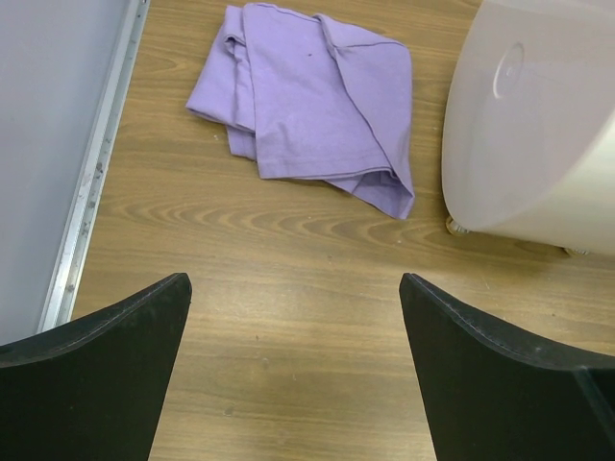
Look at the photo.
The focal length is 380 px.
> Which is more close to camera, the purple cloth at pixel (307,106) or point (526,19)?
Point (526,19)
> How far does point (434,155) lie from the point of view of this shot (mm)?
397 mm
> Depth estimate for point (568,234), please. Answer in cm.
24.7 cm
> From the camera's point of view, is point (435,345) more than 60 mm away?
Yes
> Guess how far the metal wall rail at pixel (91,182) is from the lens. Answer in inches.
14.6 in
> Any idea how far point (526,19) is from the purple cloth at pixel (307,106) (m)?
0.184 m
